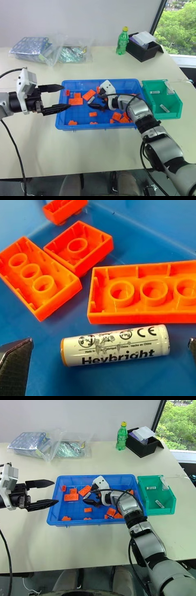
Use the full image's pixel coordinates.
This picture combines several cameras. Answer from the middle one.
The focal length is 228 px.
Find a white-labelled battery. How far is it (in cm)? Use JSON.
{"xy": [115, 345], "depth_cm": 10.3}
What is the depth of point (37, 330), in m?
0.13
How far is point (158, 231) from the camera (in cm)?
14.3
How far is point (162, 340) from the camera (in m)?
0.10
